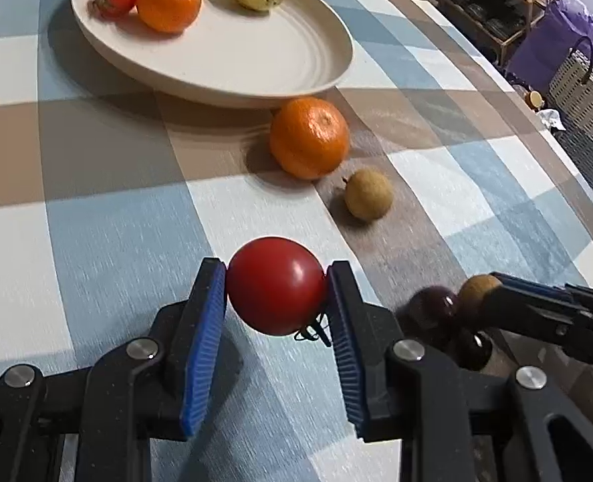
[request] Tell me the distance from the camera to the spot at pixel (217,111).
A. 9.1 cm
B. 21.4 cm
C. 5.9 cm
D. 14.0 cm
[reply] B.
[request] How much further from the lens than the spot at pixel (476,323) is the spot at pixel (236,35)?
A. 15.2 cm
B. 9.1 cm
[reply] B.
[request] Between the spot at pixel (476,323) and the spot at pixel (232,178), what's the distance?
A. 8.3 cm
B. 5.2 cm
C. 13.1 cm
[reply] C.
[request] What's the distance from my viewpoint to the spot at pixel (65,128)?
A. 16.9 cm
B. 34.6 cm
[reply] A.
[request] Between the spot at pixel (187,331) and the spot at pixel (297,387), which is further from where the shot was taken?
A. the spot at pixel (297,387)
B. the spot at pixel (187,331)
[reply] A.
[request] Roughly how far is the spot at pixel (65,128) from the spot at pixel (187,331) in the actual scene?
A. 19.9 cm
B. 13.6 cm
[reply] B.
